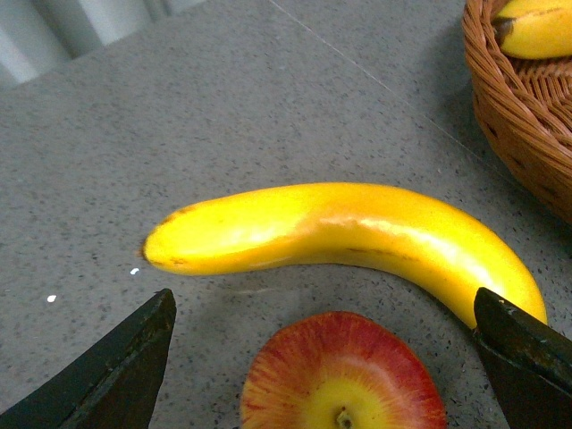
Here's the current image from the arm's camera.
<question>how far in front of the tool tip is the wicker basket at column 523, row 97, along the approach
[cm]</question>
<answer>8 cm</answer>
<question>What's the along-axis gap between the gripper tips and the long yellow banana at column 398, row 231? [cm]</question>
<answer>5 cm</answer>
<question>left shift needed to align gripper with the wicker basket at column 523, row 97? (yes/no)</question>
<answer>no</answer>
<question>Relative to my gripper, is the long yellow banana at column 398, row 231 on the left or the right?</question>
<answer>right</answer>
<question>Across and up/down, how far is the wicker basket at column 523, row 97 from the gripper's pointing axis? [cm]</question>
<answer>9 cm to the right / 4 cm up</answer>
